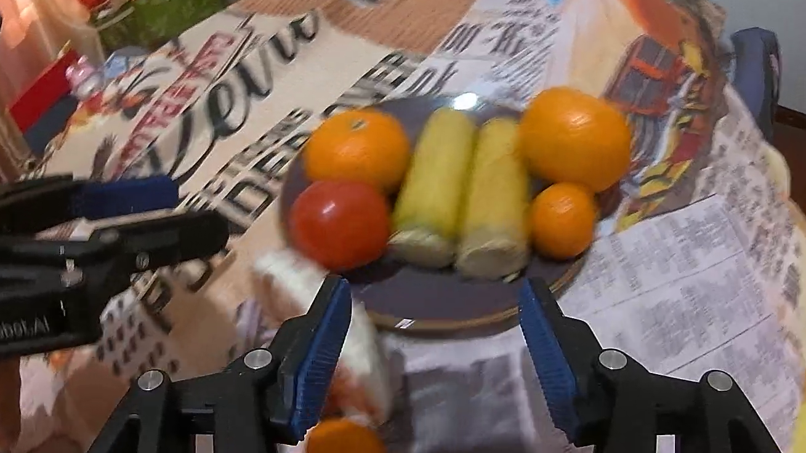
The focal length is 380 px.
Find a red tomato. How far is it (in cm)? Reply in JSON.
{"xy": [338, 220], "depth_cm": 16.9}
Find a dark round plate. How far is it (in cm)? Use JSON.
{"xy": [400, 295], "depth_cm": 18.5}
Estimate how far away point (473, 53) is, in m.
0.352
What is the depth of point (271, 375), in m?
0.071
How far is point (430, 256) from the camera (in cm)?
18.9
